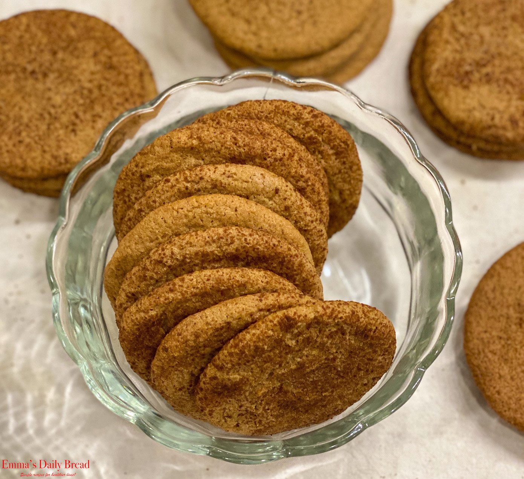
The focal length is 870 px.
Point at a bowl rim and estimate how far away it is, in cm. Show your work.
Pixel: (297, 84)
Opposite edges: (55, 225), (454, 307)
Size in pixels = √((454 - 55)² + (307 - 225)²) = 407 px
Actual size ≈ 18.5 cm
Distance = focal length · actual size / size in pixels = 870 · 18.5 / 407 = 39.5 cm
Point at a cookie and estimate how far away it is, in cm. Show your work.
Pixel: (215, 152)
Opposite edges: (124, 166), (311, 160)
Size in pixels = √((311 - 124)² + (166 - 160)²) = 187 px
Actual size ≈ 7.7 cm
Distance = focal length · actual size / size in pixels = 870 · 7.7 / 187 = 35.8 cm
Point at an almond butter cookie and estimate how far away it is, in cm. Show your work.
Pixel: (238, 186)
Opposite edges: (147, 191), (318, 215)
Size in pixels = √((318 - 147)² + (215 - 191)²) = 173 px
Actual size ≈ 7.0 cm
Distance = focal length · actual size / size in pixels = 870 · 7.0 / 173 = 35.2 cm
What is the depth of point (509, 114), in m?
0.458
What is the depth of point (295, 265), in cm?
34.4
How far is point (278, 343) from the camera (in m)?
0.335
